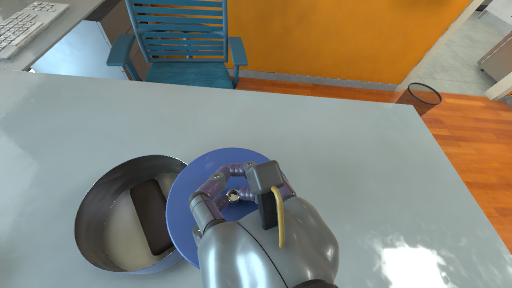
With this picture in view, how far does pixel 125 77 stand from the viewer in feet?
4.237

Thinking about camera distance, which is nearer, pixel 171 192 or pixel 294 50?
pixel 171 192

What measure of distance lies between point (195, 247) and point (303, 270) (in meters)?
0.190

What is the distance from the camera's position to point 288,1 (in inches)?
53.94

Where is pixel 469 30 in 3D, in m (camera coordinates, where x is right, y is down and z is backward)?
(3.611, -1.920, -3.273)

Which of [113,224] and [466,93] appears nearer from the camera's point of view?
[113,224]

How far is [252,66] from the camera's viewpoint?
178.8 cm

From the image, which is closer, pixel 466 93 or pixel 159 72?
pixel 159 72

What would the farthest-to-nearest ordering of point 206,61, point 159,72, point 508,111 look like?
point 508,111, point 206,61, point 159,72

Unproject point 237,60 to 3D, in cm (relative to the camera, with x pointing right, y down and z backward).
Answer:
(-8.6, -38.9, -90.2)

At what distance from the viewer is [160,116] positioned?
0.547 meters

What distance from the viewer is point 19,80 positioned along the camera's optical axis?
565 millimetres

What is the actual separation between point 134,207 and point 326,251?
0.399 m

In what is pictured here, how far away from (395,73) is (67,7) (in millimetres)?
2371

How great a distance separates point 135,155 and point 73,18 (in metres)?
0.767

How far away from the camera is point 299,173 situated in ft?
1.614

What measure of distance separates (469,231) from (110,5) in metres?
1.813

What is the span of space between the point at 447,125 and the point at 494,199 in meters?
0.706

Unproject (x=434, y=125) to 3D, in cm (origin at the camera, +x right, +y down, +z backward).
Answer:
(164.3, -17.0, -178.1)

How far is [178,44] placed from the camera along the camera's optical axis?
3.372 ft

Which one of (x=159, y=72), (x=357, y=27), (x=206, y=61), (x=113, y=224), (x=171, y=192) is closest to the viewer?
(x=171, y=192)

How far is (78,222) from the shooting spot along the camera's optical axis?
30.9 centimetres

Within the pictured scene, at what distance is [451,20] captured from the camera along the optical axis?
58.02 inches
